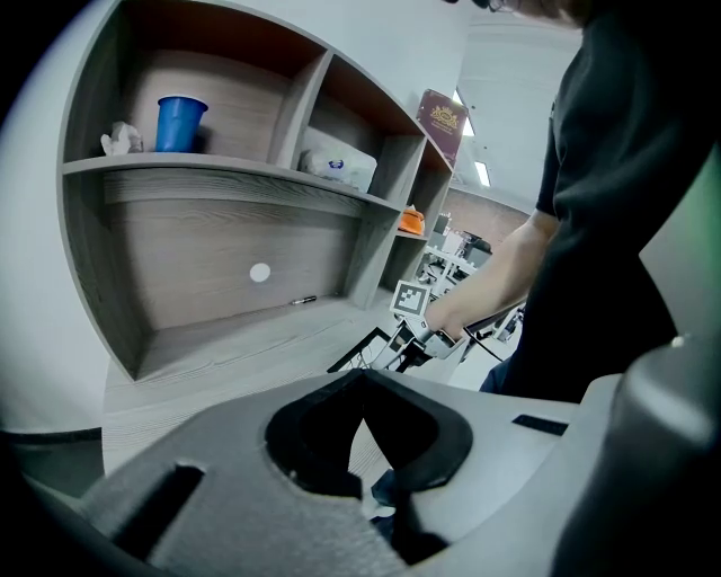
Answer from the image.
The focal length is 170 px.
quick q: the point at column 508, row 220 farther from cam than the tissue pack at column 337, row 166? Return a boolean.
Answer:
True
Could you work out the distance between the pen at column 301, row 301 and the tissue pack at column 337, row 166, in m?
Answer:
Straight line: 0.392 m.
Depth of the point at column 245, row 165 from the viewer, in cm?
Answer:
About 16.4 cm.
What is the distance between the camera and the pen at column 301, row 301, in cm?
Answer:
About 52.1 cm from the camera.
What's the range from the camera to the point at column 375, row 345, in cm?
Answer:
36.4 cm.
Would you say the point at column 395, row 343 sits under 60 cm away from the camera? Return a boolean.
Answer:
True
